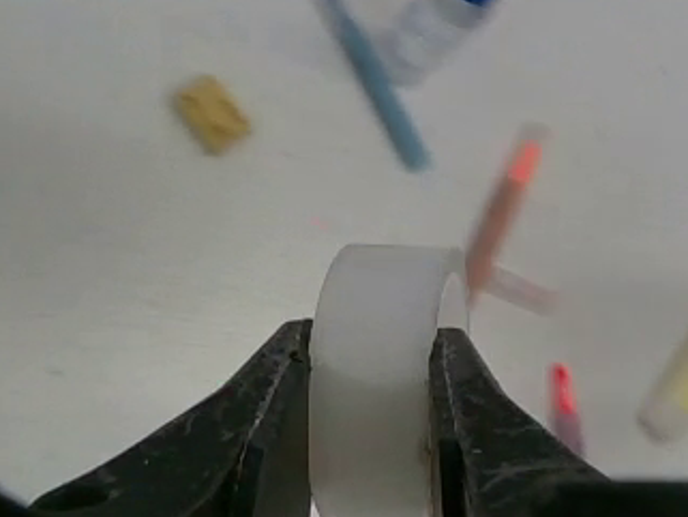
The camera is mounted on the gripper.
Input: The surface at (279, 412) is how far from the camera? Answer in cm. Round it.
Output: 11 centimeters or so.
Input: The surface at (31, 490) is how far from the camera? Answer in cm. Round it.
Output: 36 centimeters or so.
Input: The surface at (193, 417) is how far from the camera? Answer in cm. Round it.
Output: 10 centimeters or so.
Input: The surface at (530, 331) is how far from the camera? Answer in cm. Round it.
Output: 44 centimeters or so.
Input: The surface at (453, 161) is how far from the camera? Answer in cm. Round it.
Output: 45 centimeters or so.
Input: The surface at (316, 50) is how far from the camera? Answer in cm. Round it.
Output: 43 centimeters or so.
